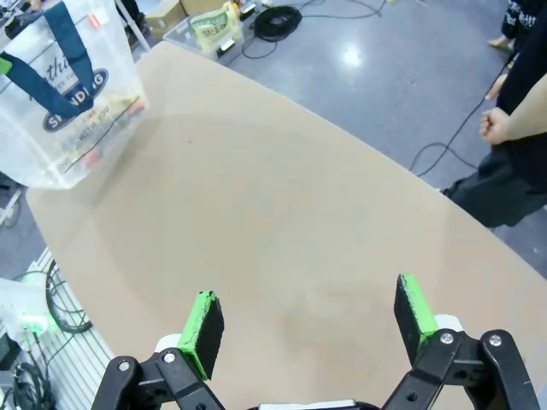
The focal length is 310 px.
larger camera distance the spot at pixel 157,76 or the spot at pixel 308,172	the spot at pixel 157,76
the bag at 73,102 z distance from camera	17 in
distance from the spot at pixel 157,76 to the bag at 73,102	13 in
